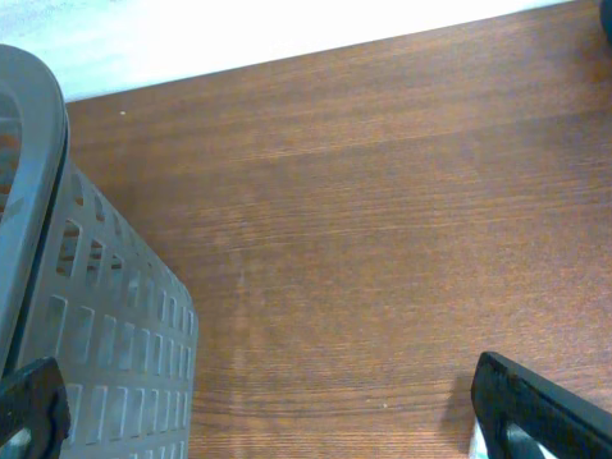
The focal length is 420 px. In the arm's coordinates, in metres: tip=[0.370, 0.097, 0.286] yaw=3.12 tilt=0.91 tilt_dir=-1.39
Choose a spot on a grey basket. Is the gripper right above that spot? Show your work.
Grey basket: at (12, 274)
Going straight down, the gripper lands at: (353, 408)
Offset right in the picture: about -0.095 m
Offset up in the picture: about 0.036 m
Picture right, in the arm's axes = (cos(yaw), sin(yaw)) = (cos(3.12), sin(3.12)) = (-1.000, 0.022)
Picture up, in the arm's axes = (-sin(yaw), cos(yaw)) = (-0.022, -1.000)
Move = offset right * picture right + offset up * picture up = -0.095 * (-1.000, 0.022) + 0.036 * (-0.022, -1.000) = (0.094, -0.038) m
New position = tip + move = (0.370, 0.097) + (0.094, -0.038) = (0.464, 0.059) m
Distance to move = sqrt(0.094^2 + (-0.038)^2) = 0.101 m
Lined up (within 0.02 m)? 0.101 >= 0.02, so no
